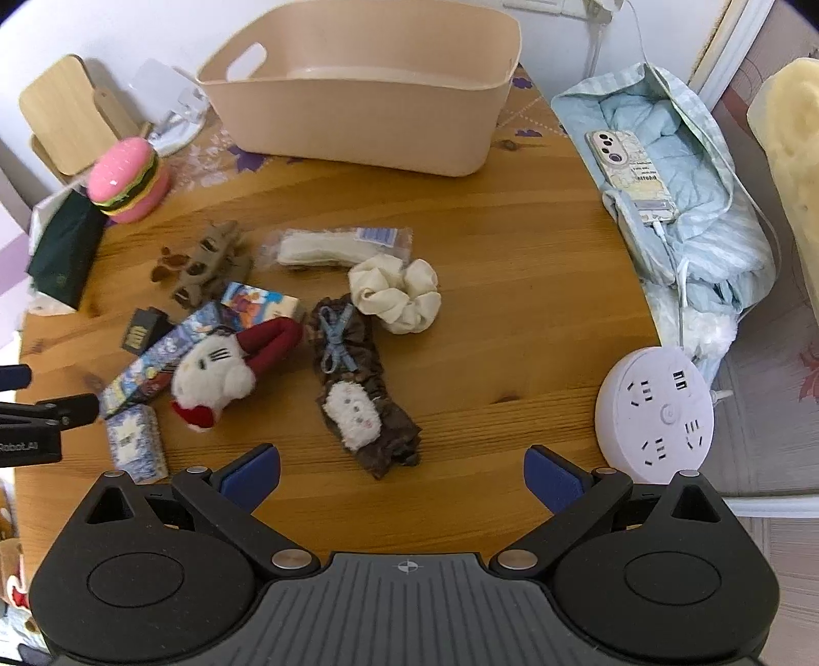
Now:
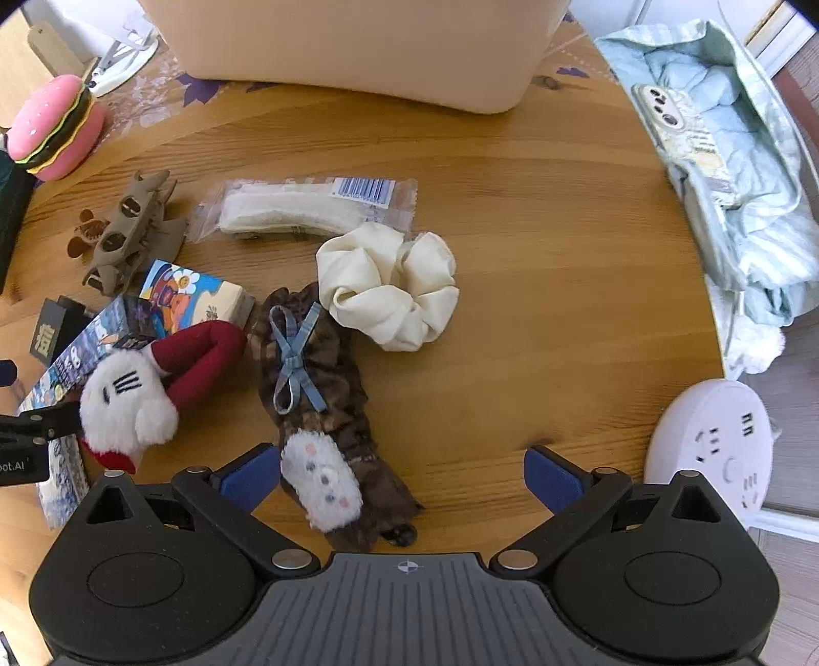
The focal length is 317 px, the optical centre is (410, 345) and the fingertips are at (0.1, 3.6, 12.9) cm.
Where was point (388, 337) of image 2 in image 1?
[394, 319]
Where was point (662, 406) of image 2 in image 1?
[605, 371]
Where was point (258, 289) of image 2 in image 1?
[307, 302]
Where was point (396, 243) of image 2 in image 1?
[398, 265]
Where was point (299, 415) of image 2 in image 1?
[339, 374]
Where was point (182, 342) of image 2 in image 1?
[257, 331]
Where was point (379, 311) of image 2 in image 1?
[388, 302]
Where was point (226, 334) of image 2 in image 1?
[290, 325]
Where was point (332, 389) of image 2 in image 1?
[361, 356]
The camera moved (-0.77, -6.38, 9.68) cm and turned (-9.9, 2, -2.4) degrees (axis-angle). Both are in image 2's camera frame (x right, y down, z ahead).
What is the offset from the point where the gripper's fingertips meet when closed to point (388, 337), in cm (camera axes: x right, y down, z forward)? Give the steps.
Same point in image 1: (394, 319)
Lens distortion: small
Corrected for the turn = (394, 319) rotated by (9.9, -2, 2.4) degrees = (385, 261)
Shift in y = 261 - 337 = -76 px
Pixels from centre = 261 - 345 = -84 px
Depth = (focal length · move down - pixels from centre · move ahead) / shift = (317 · (-6.38) - (-84) · 9.68) / (-76) = (-2022.46 - (-813.12)) / (-76) = -1209.34 / (-76) = 15.9 cm
Right of the camera = (x - centre x) · depth / focal length = (388 - 410) · 15.9 / 317 = -1.1 cm
Down from the camera = (y - centre y) · depth / focal length = (337 - 345) · 15.9 / 317 = -0.4 cm
Offset = (right, down, depth) - fingertips = (-1.1, -0.4, 15.9) - (0.1, 3.6, 12.9) = (-1.2, -4.0, 3.0) cm
Between the fingers? no
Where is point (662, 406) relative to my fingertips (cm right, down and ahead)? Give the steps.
Same point in image 1: (605, 371)
Lens distortion: too large to triangulate
Estimated depth ≈ 22.2 cm
Right of the camera ≈ 23.5 cm
Down from the camera ≈ 5.7 cm
Offset = (right, down, depth) - fingertips = (23.5, 5.7, 22.2) - (0.1, 3.6, 12.9) = (23.4, 2.1, 9.3) cm
Between the fingers? no
